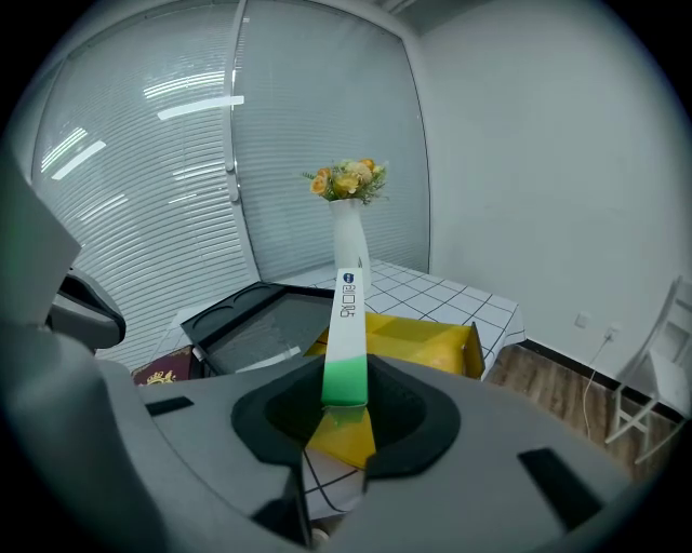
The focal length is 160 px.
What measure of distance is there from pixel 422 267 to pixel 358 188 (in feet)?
3.122

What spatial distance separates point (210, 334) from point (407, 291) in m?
0.421

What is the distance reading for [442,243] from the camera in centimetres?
105.1

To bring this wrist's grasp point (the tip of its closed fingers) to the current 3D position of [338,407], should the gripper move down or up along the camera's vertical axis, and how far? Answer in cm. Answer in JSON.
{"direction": "down", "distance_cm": 1.9}

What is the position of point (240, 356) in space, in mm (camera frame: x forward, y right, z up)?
(172, -135, -104)

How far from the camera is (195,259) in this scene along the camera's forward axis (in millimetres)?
458

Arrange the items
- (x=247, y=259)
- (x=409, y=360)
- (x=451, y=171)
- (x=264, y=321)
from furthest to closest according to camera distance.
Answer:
(x=451, y=171) → (x=247, y=259) → (x=264, y=321) → (x=409, y=360)

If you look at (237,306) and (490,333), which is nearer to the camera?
(490,333)

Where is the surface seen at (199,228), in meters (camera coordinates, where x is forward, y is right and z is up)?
(0.444, -0.515, 0.163)

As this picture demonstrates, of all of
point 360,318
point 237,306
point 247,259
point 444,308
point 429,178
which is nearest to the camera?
point 360,318

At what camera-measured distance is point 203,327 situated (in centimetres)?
21.4

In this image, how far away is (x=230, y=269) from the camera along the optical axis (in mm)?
534

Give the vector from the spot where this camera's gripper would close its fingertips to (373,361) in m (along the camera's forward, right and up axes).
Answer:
(-0.017, 0.023, 0.002)

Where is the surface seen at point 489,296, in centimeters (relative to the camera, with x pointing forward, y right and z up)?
(31.8, 34.2, -5.2)

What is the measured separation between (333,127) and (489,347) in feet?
2.937

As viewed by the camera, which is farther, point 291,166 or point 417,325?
point 291,166

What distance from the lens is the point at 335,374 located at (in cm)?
8.3

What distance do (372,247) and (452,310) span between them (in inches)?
23.36

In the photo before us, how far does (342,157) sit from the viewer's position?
634 mm

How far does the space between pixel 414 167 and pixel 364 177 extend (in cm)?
78.0

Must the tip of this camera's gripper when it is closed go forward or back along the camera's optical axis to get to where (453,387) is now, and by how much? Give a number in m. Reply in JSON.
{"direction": "back", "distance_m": 0.054}

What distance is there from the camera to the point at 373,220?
2.647ft

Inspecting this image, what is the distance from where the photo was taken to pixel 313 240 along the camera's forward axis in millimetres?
670

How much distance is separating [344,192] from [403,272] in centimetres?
32.0

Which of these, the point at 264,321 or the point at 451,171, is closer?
the point at 264,321

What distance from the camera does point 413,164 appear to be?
33.69 inches

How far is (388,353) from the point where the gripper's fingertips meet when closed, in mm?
154
